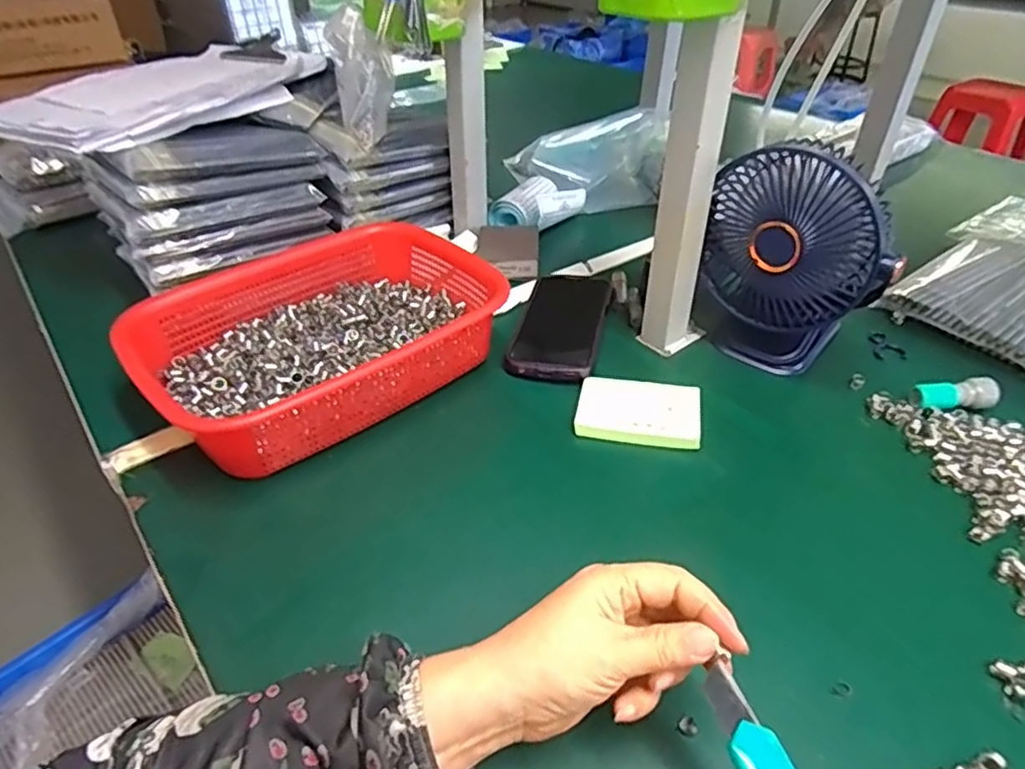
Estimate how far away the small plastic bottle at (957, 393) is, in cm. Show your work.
Edges: (917, 400), (1000, 390)
Actual size: about 6.8 cm
Apparent size = sqrt((1000 - 917)^2 + (400 - 390)^2) = 84 px
Focal length: about 650 px
Depth = focal length * actual size / apparent size = 650 * 6.8 / 84 = 52.6 cm
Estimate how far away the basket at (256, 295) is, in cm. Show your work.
Edges: (108, 455), (493, 320)
Actual size: about 34.6 cm
Apparent size = sqrt((493 - 108)^2 + (455 - 320)^2) = 408 px
Depth = focal length * actual size / apparent size = 650 * 34.6 / 408 = 55.1 cm
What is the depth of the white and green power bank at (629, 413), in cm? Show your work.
Edges: (576, 407), (700, 420)
Actual size: about 10.0 cm
Apparent size = sqrt((700 - 576)^2 + (420 - 407)^2) = 125 px
Depth = focal length * actual size / apparent size = 650 * 10.0 / 125 = 52.0 cm
